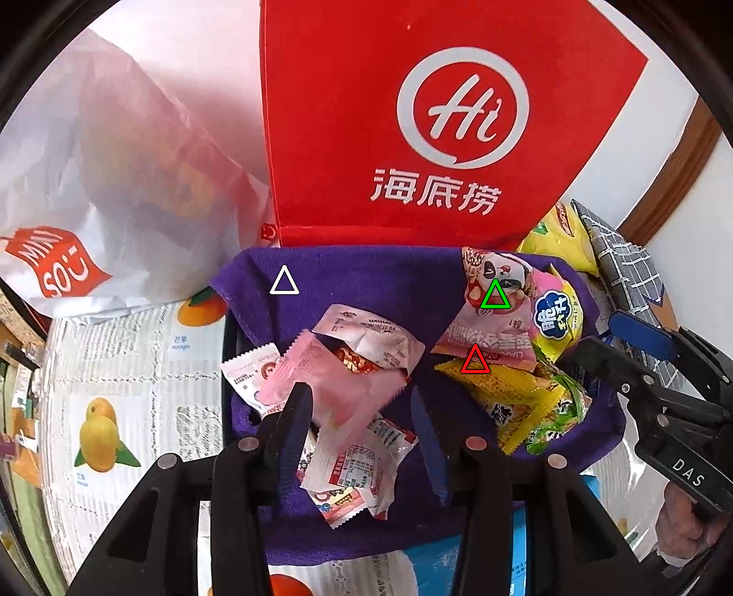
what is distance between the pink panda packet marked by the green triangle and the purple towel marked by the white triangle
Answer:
around 15.5 centimetres
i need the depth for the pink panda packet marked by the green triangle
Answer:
around 17.4 centimetres
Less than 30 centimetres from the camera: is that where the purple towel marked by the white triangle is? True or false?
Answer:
true
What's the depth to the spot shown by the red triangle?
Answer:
around 18.9 centimetres
